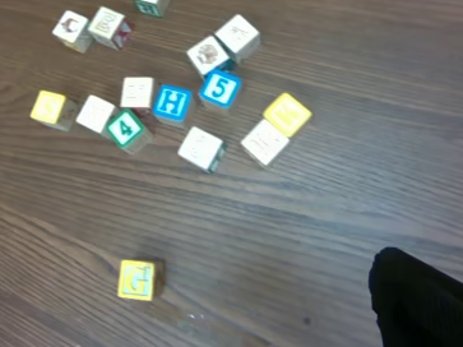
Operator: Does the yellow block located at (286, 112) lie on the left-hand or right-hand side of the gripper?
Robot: Right.
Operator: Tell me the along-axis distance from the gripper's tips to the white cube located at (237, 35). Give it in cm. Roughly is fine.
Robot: Approximately 32 centimeters.
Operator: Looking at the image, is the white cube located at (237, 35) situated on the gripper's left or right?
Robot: Right.
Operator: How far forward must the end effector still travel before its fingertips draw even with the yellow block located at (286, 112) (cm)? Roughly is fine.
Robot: Approximately 25 centimeters.
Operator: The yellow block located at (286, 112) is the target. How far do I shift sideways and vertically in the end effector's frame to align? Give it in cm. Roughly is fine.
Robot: Right: 10 centimeters, down: 7 centimeters.
